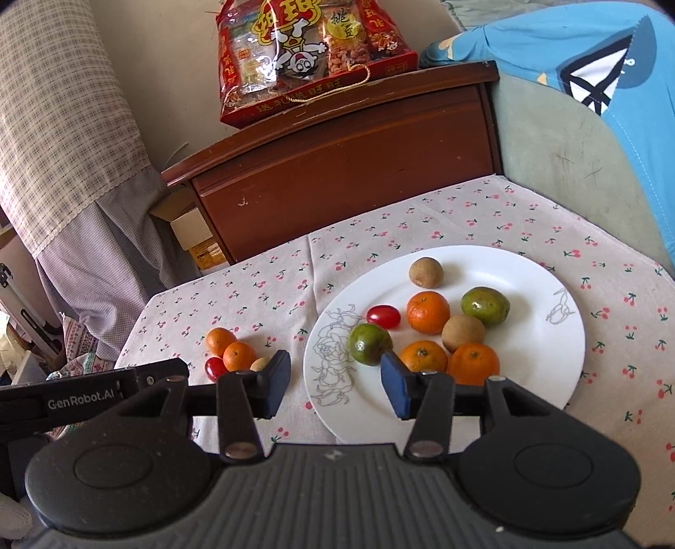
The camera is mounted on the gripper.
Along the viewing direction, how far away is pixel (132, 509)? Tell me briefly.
Roughly 3.4 cm.
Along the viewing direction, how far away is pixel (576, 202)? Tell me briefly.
Roughly 25.7 cm.
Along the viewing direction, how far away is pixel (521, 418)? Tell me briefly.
Roughly 6.0 cm.
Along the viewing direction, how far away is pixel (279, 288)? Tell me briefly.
Roughly 35.1 cm.
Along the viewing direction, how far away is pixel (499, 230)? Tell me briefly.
Roughly 29.4 cm.
